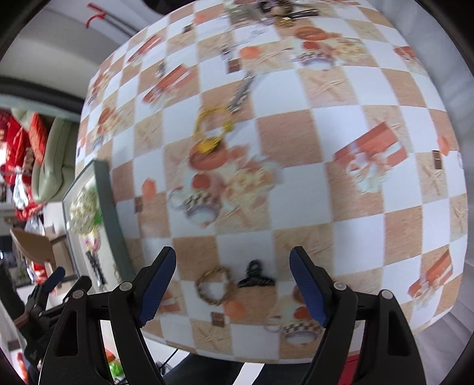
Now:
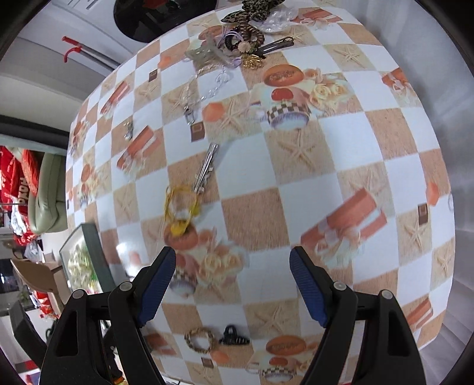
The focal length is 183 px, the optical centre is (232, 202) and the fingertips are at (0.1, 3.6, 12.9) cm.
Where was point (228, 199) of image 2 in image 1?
[263, 117]
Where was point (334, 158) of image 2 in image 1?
[357, 94]
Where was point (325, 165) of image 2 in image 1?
[350, 98]
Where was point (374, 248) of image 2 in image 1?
[399, 180]
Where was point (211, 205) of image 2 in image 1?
[246, 122]
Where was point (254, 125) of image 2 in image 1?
[287, 63]
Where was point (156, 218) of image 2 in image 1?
[182, 141]
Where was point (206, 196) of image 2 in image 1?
[241, 115]
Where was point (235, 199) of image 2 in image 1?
[271, 117]
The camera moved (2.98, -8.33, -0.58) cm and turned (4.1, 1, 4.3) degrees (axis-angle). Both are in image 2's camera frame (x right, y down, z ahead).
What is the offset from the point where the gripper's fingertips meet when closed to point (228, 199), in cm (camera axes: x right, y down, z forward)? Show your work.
Same point in image 1: (263, 117)
Lens distortion: too large to triangulate
Depth by eye ≈ 20.7 cm
Right of the camera = (x - centre x) * depth / focal length = (228 - 232) * 20.7 / 183 = -0.5 cm
Down from the camera = (y - centre y) * depth / focal length = (199 - 202) * 20.7 / 183 = -0.3 cm
Offset = (right, down, depth) - fingertips = (-0.5, -0.3, 20.7) - (0.1, 3.6, 12.9) = (-0.6, -3.9, 7.8) cm
If I closed now, would that point be between the fingertips? no
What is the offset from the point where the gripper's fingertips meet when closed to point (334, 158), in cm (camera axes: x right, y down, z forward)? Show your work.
Same point in image 1: (357, 94)
Lens distortion: too large to triangulate
Depth by eye ≈ 17.2 cm
Right of the camera ≈ 11.0 cm
Down from the camera ≈ -4.7 cm
Offset = (right, down, depth) - fingertips = (11.0, -4.7, 17.2) - (0.1, 3.6, 12.9) = (10.9, -8.3, 4.3) cm
If I closed now, would that point be between the fingertips? no
